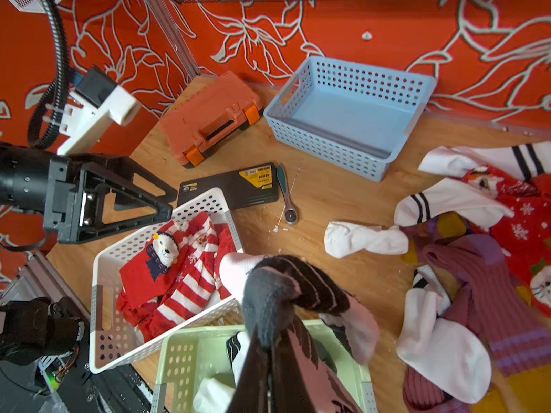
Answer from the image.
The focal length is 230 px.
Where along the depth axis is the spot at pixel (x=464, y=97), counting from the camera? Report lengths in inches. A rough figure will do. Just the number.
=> 19
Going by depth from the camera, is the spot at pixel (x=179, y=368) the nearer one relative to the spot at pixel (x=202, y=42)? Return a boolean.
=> True
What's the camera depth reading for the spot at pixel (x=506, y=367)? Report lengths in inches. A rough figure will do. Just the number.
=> 12
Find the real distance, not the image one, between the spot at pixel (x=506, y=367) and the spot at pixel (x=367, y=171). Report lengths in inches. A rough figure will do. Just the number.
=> 13
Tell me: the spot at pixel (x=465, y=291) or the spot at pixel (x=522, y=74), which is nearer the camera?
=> spot at pixel (x=465, y=291)
